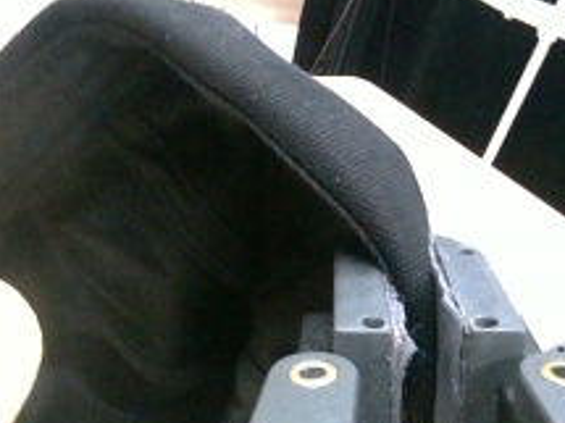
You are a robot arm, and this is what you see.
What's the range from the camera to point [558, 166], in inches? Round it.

That's 50 inches.

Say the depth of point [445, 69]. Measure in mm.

Close to 1455 millimeters.

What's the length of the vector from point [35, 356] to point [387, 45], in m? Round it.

That's roughly 1.46 meters.

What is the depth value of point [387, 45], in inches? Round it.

About 62 inches from the camera.

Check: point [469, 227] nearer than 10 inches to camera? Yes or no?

no

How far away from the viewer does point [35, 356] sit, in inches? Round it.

About 11 inches.

